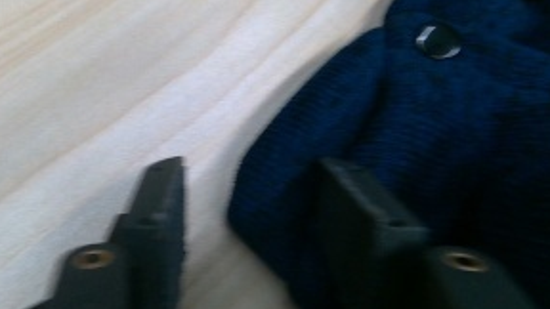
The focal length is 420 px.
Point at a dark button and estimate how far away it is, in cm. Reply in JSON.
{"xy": [440, 39], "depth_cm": 11.2}
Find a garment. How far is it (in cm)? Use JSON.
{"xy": [482, 130], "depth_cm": 9.7}
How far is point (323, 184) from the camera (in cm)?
9.3
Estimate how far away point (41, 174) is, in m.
0.114
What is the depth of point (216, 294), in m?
0.108
